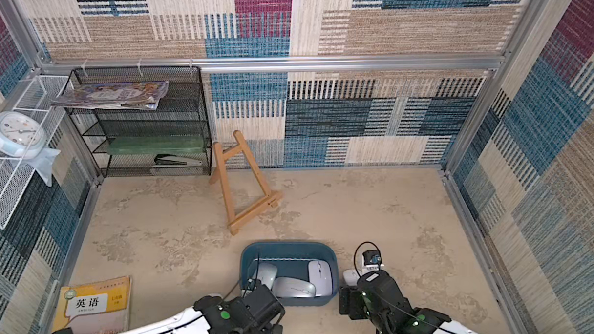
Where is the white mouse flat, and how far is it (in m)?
(319, 270), 0.961 m
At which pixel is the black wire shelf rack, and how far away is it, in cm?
(167, 137), 112.1 cm
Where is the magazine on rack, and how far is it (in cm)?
(139, 95), 88.8 cm
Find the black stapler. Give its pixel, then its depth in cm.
(161, 159), 110.7 cm
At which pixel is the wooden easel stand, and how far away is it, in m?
(272, 198), 1.088 m
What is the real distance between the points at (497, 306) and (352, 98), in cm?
66.8
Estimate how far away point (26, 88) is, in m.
0.87
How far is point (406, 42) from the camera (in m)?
0.94
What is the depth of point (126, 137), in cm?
112.5
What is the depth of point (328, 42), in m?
0.93
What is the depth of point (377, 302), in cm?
66.8
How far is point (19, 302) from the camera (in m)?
0.84
